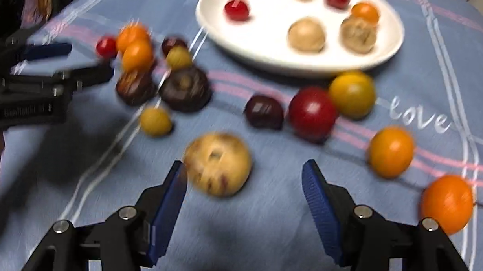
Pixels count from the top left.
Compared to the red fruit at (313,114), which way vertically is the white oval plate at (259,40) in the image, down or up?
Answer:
up
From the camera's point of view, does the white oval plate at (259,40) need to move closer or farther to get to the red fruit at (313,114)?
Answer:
closer
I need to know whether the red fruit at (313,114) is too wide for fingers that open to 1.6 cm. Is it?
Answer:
yes
